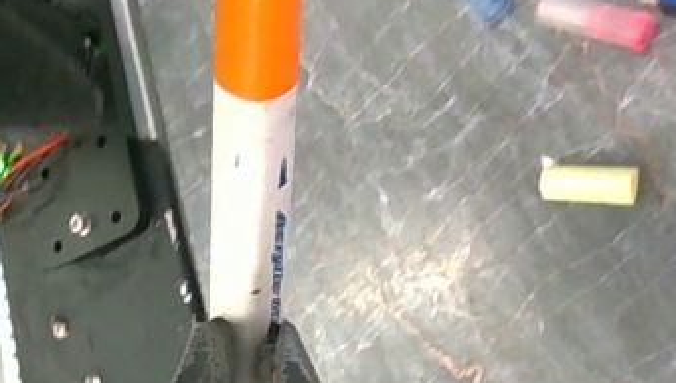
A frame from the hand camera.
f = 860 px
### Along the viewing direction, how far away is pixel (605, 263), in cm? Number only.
29.9

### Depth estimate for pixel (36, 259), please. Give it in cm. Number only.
42.6

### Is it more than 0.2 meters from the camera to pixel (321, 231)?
Yes.

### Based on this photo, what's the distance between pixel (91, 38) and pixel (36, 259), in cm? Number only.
11.6

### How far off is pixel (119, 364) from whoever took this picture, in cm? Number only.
39.2

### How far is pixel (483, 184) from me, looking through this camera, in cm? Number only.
32.5

